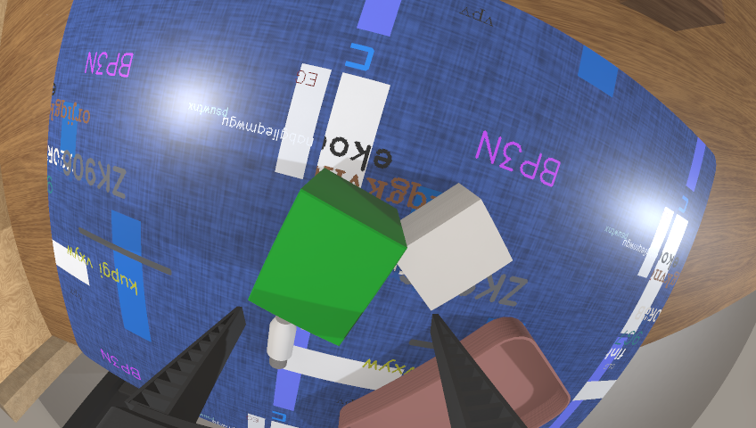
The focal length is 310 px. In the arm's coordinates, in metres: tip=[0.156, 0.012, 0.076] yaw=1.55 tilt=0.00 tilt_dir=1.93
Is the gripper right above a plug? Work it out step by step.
Plug: at (280, 342)
Where the gripper would land: (343, 276)
Offset right in the image ≈ -0.042 m
Offset up in the image ≈ -0.043 m
Image right, in the arm's axes = (cos(yaw), sin(yaw)) = (cos(1.55), sin(1.55)) = (0.021, 1.000)
Image up, in the arm's axes = (-sin(yaw), cos(yaw)) = (-1.000, 0.021)
Move = offset right × image right + offset up × image up = -0.042 × (0.021, 1.000) + (-0.043) × (-1.000, 0.021) = (0.042, -0.043) m
Target = tip + move = (0.156, 0.012) + (0.042, -0.043) = (0.198, -0.031) m
Distance to move = √(0.042² + (-0.043)²) = 0.060 m
Lined up (within 0.02 m)? 0.060 ≥ 0.02, so no
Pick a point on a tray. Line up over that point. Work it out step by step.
Tray: at (500, 365)
Where the gripper would land: (343, 276)
Offset right in the image ≈ 0.124 m
Offset up in the image ≈ -0.083 m
Image right, in the arm's axes = (cos(yaw), sin(yaw)) = (cos(1.55), sin(1.55)) = (0.021, 1.000)
Image up, in the arm's axes = (-sin(yaw), cos(yaw)) = (-1.000, 0.021)
Move = offset right × image right + offset up × image up = 0.124 × (0.021, 1.000) + (-0.083) × (-1.000, 0.021) = (0.086, 0.122) m
Target = tip + move = (0.156, 0.012) + (0.086, 0.122) = (0.242, 0.134) m
Distance to move = √(0.086² + 0.122²) = 0.149 m
Already lined up (within 0.02 m)? 0.149 ≥ 0.02, so no
